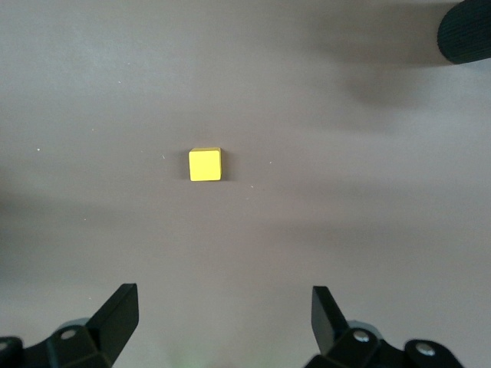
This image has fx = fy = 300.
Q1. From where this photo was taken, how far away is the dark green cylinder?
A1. 43 cm

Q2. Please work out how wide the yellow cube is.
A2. 5 cm

